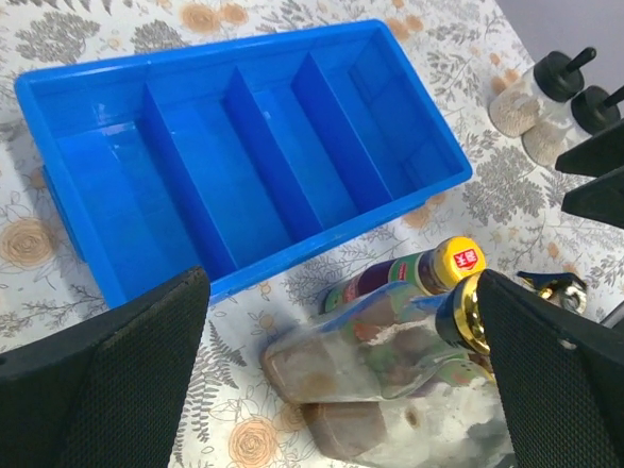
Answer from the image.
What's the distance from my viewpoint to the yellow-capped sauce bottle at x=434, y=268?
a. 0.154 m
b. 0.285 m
b. 0.285 m
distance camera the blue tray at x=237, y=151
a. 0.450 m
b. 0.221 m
a. 0.450 m
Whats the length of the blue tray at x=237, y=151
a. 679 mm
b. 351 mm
b. 351 mm
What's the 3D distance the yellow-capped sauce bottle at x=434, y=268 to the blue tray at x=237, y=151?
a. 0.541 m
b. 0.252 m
b. 0.252 m
